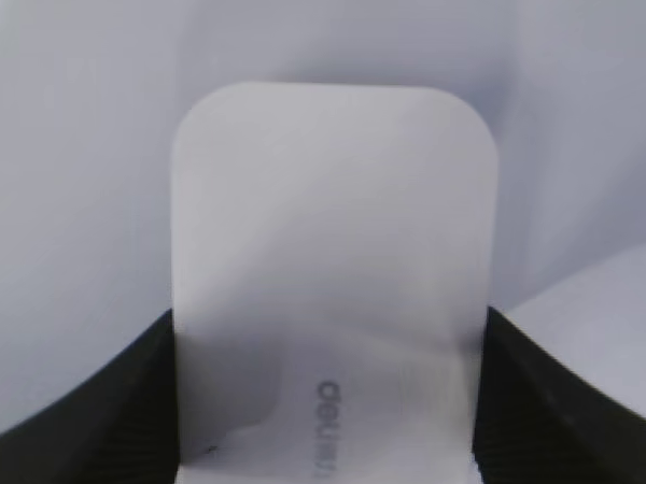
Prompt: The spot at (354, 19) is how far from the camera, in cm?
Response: about 12.4 cm

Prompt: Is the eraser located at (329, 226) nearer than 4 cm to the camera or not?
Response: no

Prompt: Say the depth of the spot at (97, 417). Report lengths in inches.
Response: about 3.0 in

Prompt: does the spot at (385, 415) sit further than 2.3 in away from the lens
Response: yes

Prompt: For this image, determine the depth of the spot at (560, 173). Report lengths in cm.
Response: about 13.3 cm

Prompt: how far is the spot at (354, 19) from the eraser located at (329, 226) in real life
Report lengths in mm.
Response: about 58 mm

